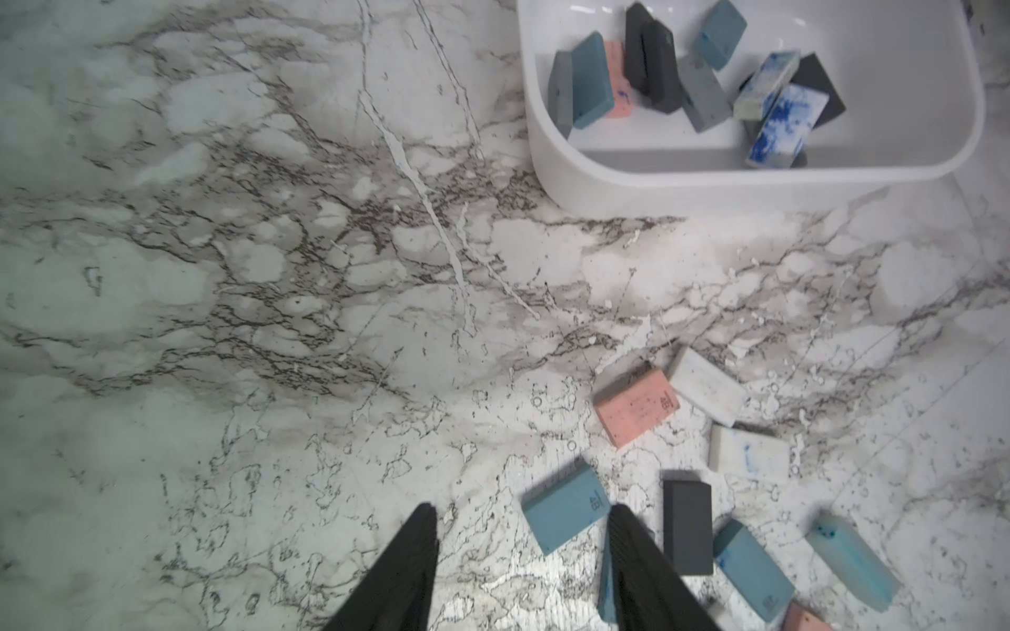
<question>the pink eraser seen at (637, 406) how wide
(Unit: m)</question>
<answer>Close to 0.025 meters.</answer>
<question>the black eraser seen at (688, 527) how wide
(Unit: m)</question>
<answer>Close to 0.027 meters.</answer>
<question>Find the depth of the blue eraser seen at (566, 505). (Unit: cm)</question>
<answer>That's 18.7 centimeters.</answer>
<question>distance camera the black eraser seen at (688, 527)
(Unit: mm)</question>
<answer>193 millimeters or so.</answer>
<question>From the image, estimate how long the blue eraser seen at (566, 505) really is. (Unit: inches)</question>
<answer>That's around 1.7 inches.</answer>
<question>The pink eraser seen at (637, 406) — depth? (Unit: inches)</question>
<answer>Somewhere near 7.7 inches.</answer>
